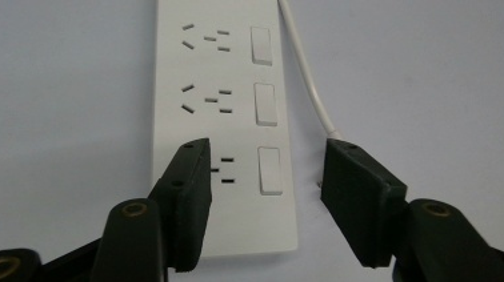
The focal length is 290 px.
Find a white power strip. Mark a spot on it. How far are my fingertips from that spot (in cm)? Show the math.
Where the fingertips would meet: at (273, 164), depth ≈ 11.2 cm
White power strip: at (219, 87), depth ≈ 18.1 cm
Ahead = object depth - fingertip depth = 18.1 - 11.2 = 6.9 cm
Right of the fingertips ≈ -2.8 cm
Down from the fingertips ≈ -4.8 cm
Straight-line distance = √(ahead² + right² + down²) = √(6.9² + (-2.8)² + (-4.8)²) = 8.9 cm
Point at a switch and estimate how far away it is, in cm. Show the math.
Pixel: (268, 153)
Opposite edges: (269, 147), (271, 194)
Apparent size = √((271 - 269)² + (194 - 147)²) = 47 px
True size ≈ 2.9 cm
Distance from the camera = focal length × true size / apparent size = 290 × 2.9 / 47 = 17.9 cm
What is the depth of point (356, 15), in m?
0.27
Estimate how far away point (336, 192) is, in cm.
10.1
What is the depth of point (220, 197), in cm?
16.5
